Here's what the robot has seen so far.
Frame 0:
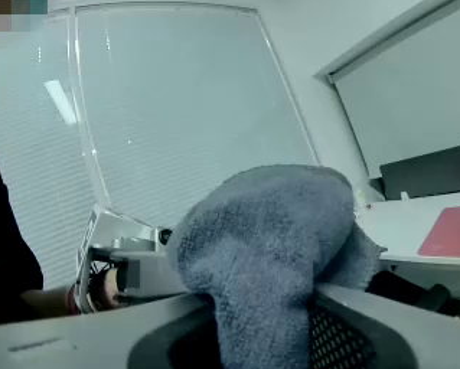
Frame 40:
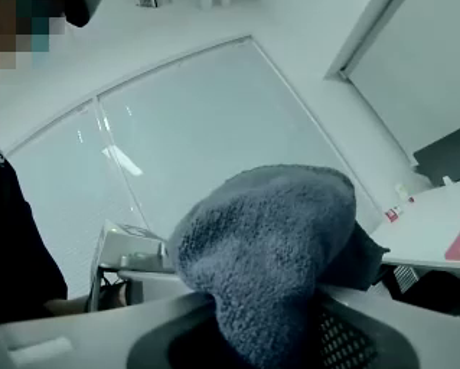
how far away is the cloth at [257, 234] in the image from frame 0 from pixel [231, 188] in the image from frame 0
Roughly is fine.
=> 3 centimetres
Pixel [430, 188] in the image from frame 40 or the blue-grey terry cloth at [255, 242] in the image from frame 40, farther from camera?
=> pixel [430, 188] in the image from frame 40
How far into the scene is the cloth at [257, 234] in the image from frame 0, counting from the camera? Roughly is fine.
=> 9 centimetres
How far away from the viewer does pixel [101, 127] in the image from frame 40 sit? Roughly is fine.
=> 123 centimetres
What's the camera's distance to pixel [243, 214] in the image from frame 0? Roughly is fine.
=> 9 centimetres
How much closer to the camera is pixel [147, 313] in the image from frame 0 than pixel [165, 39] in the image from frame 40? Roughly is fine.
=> 133 centimetres
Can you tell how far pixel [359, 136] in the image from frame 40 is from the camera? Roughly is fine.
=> 121 centimetres
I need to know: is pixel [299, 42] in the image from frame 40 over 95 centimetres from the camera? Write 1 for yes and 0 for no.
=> 1
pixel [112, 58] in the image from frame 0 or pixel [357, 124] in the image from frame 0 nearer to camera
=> pixel [112, 58] in the image from frame 0
